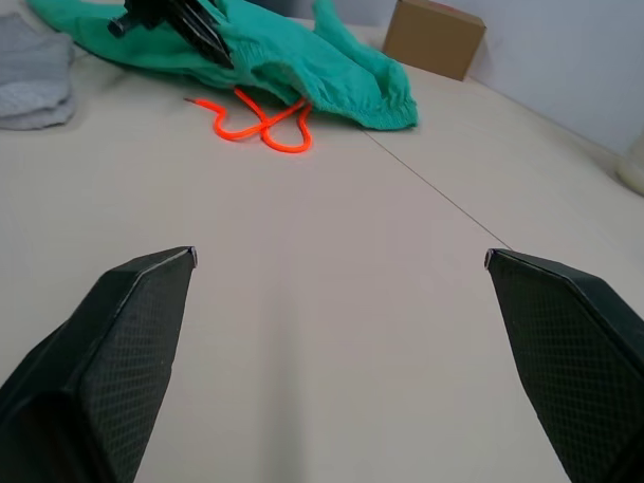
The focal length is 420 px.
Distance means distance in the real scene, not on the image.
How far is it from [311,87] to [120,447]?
14.90 inches

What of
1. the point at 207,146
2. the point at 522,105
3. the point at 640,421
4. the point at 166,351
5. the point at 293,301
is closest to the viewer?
the point at 640,421

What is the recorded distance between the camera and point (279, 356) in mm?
191

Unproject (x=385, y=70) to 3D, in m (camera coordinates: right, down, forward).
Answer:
(0.074, -0.201, 0.484)

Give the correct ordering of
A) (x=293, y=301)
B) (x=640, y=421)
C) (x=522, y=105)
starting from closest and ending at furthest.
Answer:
(x=640, y=421)
(x=293, y=301)
(x=522, y=105)

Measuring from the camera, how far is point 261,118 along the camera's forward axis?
1.242 ft

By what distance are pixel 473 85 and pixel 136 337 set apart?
2.578ft

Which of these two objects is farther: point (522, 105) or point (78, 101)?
point (522, 105)

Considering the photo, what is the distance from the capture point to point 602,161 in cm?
54.9

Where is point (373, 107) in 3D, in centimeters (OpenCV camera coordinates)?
(5.6, -14.7, 45.1)

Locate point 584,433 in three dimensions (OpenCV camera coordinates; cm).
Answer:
(4.1, 3.0, 6.5)

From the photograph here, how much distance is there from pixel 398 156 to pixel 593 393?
1.154 feet

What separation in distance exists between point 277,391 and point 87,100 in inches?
12.03

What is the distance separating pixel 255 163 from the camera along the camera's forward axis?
32.6 cm

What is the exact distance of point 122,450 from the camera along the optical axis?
0.206ft

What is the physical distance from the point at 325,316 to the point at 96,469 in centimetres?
16.2

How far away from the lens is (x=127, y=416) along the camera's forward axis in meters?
0.065

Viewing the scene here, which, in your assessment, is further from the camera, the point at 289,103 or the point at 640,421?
the point at 289,103

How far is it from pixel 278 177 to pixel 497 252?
23.8 centimetres

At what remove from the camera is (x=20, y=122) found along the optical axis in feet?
0.944

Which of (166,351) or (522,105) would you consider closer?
(166,351)

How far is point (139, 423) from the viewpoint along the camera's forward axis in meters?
0.068

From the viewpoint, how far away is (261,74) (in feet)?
1.263
